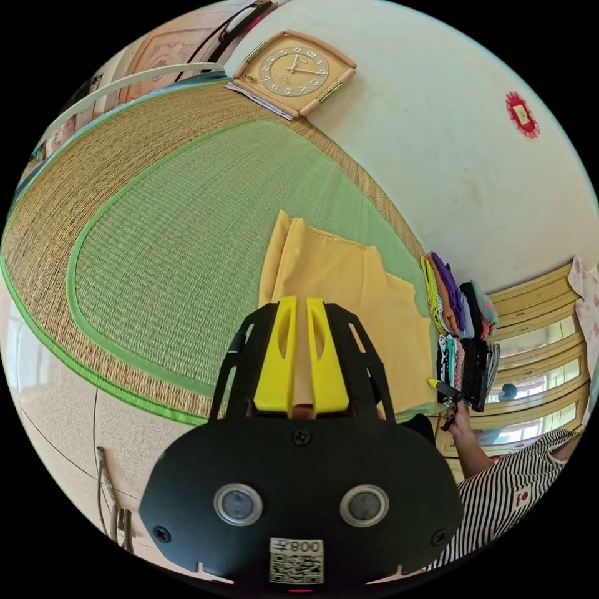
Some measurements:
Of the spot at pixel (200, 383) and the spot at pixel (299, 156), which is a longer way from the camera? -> the spot at pixel (299, 156)
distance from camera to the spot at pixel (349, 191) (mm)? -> 567 mm
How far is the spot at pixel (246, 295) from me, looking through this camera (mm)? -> 258 mm
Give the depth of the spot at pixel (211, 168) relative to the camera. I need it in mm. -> 261 mm
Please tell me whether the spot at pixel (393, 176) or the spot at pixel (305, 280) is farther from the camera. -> the spot at pixel (393, 176)
